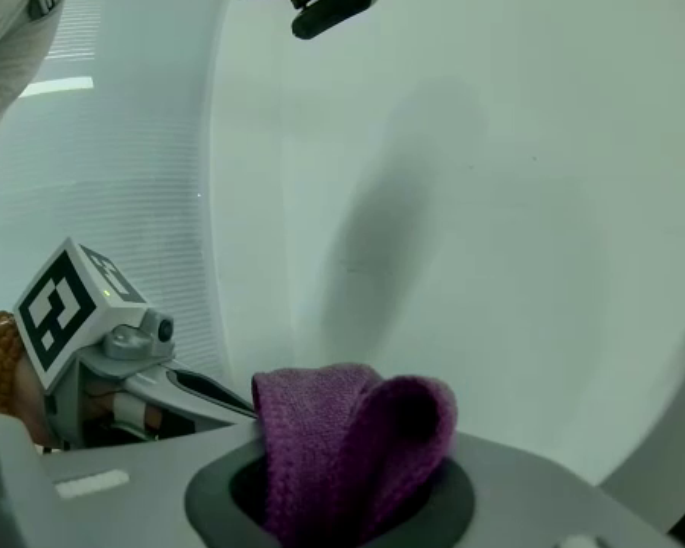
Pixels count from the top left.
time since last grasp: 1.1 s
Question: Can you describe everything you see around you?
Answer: A purple cloth is bunched up in a dark, rounded opening on a grey surface in front of me. To the left is a grey gripper device with a marker cube on it, next to a wrist wearing a brown braided band. Behind them are a pale wall with soft shadows and a translucent panel with fine horizontal lines.

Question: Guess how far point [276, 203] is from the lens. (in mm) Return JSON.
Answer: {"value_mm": 798}

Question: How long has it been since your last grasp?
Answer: 1.1 seconds

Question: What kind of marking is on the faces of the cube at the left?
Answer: Black-and-white square marker patterns

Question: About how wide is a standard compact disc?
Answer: About 12 centimetres

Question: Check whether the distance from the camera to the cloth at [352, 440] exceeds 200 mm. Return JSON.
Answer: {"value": false}

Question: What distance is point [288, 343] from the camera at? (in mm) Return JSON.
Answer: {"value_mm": 830}

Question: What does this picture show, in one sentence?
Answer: It shows a purple cloth tucked into a dark-rimmed opening on a grey surface, with a hand-held gripper device to the left and a pale wall behind.

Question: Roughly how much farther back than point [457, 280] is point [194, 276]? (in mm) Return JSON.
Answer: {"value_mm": 261}

